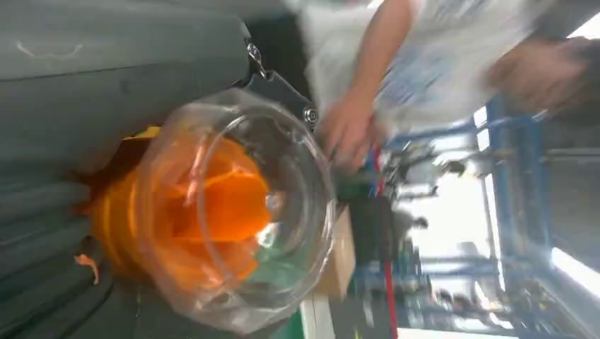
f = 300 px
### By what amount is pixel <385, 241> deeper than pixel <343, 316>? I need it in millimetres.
~739 mm.

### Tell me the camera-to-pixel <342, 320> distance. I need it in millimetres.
~1015 mm.

